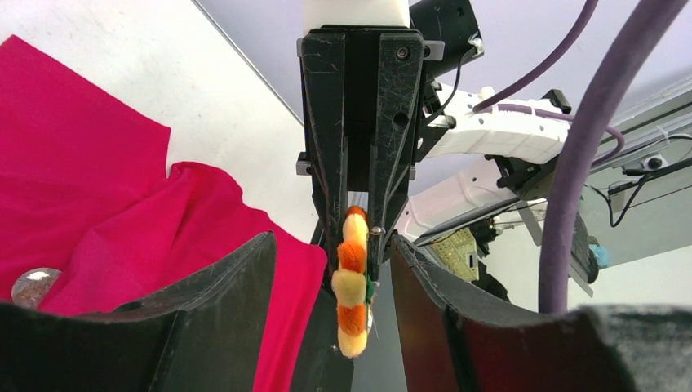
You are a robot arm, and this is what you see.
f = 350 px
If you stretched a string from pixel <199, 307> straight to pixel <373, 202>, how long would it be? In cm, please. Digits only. 11.2
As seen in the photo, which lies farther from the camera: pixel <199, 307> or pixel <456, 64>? pixel <456, 64>
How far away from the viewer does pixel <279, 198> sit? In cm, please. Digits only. 62.7
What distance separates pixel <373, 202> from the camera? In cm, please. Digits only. 17.4
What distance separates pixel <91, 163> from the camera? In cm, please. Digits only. 39.2
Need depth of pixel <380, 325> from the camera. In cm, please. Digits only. 70.8
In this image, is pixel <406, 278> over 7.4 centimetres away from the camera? Yes.
